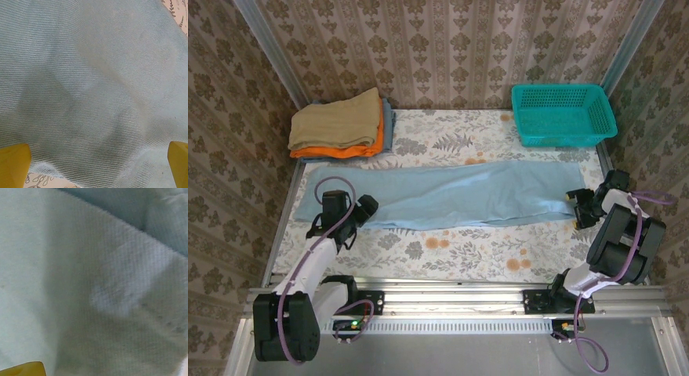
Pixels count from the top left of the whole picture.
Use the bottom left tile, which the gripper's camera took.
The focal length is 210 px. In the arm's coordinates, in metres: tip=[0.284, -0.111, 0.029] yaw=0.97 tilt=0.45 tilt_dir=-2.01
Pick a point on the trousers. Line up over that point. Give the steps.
Trousers: at (131, 339)
Spot straight below the gripper: (124, 370)
Offset right in the image ≈ 0.001 m
Offset up in the image ≈ 0.016 m
Image right, in the arm's axes = (cos(yaw), sin(yaw)) = (cos(0.97), sin(0.97)) = (0.565, 0.825)
Image up, in the arm's axes = (-sin(yaw), cos(yaw)) = (-0.825, 0.565)
Move = offset right × image right + offset up × image up = 0.001 × (0.565, 0.825) + 0.016 × (-0.825, 0.565) = (-0.013, 0.010) m
New position = tip + move = (0.284, -0.111) + (-0.013, 0.010) = (0.271, -0.101) m
Length of the move = √((-0.013)² + 0.010²) = 0.016 m
Lined up to begin with (within 0.02 m)? 0.016 < 0.02, so yes
